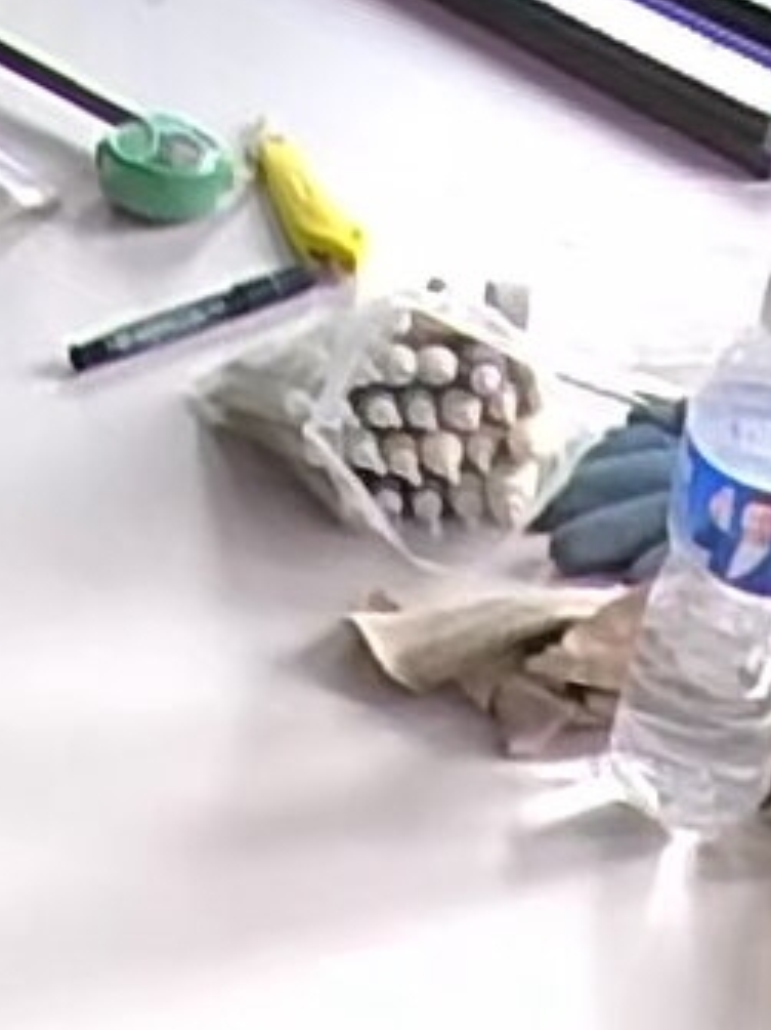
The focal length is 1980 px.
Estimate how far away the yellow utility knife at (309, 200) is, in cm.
108.6
